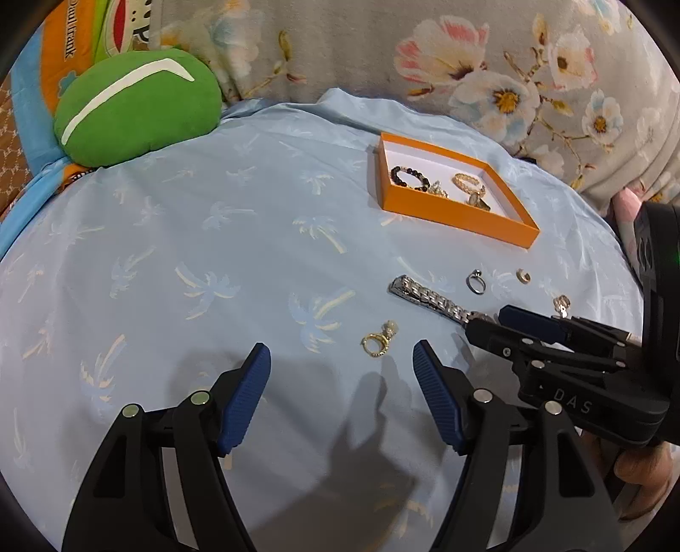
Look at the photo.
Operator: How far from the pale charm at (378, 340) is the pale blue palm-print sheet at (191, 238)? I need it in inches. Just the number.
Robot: 6.5
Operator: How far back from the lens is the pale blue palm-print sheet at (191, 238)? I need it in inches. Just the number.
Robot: 7.5
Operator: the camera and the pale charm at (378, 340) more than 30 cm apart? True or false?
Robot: false
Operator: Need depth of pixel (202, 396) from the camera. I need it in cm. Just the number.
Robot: 7.1
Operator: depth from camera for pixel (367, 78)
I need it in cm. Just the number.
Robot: 41.7
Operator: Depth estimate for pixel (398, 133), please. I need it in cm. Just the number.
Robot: 40.8
